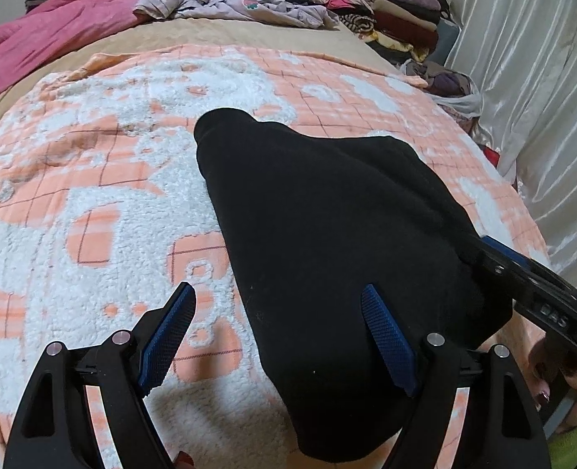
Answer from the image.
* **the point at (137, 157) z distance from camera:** 8.1 inches.
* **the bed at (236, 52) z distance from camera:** 15.6 inches.
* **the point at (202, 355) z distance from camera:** 5.5 inches.
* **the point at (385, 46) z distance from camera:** 46.3 inches.
